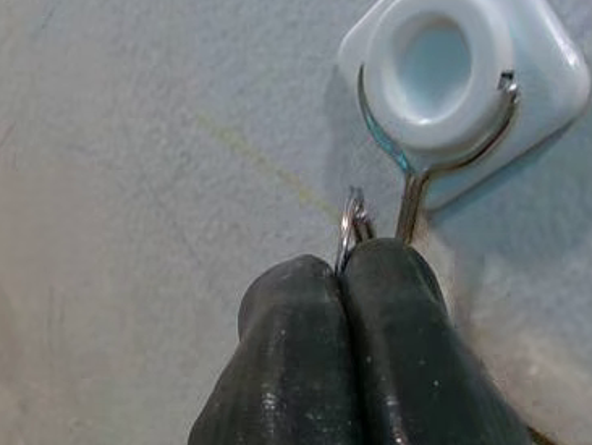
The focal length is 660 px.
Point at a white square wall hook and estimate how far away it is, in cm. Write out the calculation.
Position in the image: (466, 20)
Opposite edges: (372, 112), (545, 2)
Apparent span = sqrt((545 - 372)^2 + (112 - 2)^2) = 205 px
Physical span: about 3.5 cm
Distance = focal length * physical span / apparent span = 660 * 3.5 / 205 = 11.3 cm
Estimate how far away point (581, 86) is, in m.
0.10
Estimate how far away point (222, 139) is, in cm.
17.2
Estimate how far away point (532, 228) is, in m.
0.11
